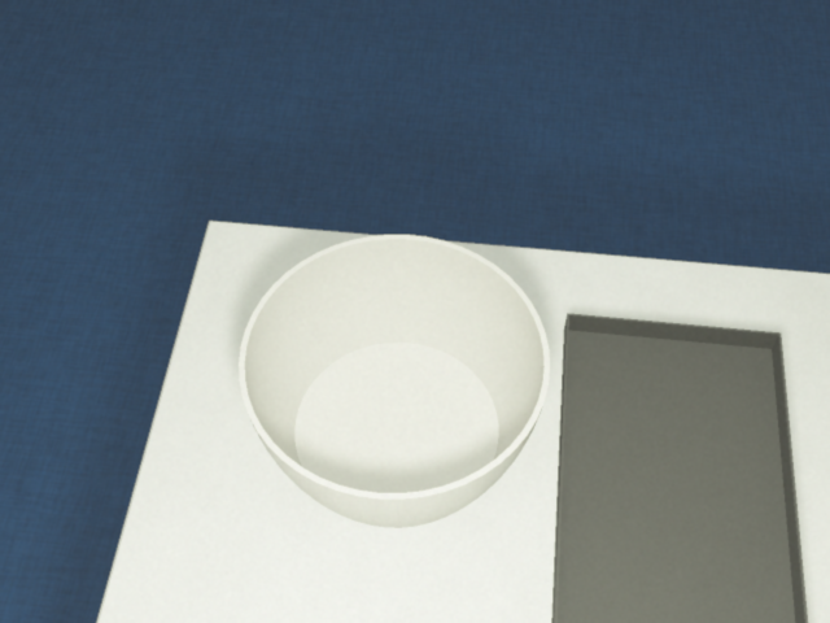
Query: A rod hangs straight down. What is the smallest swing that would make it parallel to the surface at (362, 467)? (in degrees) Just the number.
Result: 90
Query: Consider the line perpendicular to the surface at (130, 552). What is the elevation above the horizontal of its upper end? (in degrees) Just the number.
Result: 90
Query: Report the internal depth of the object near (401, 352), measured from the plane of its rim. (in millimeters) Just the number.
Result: 94
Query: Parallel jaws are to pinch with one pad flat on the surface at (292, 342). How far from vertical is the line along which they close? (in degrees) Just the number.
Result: 75
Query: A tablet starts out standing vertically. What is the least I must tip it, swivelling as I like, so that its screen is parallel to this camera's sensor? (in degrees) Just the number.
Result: 55
